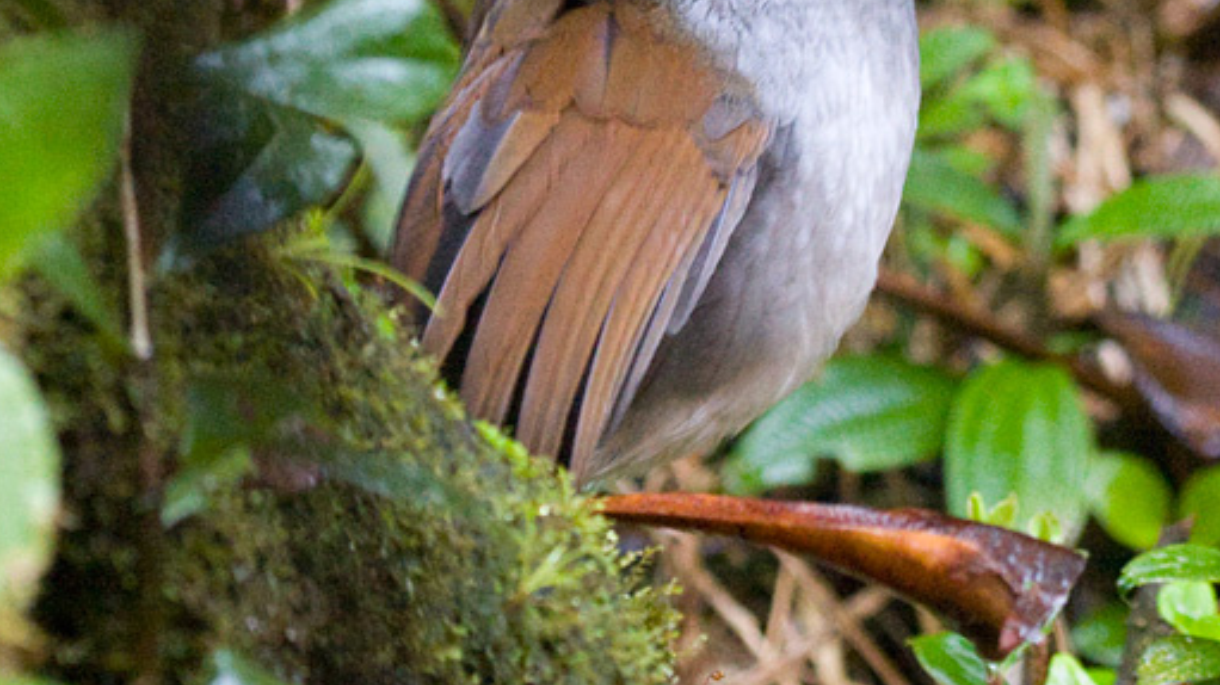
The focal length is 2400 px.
Looking at the drooping brown leaf at column 894, row 554 and the bird, the camera sits closer to the drooping brown leaf.
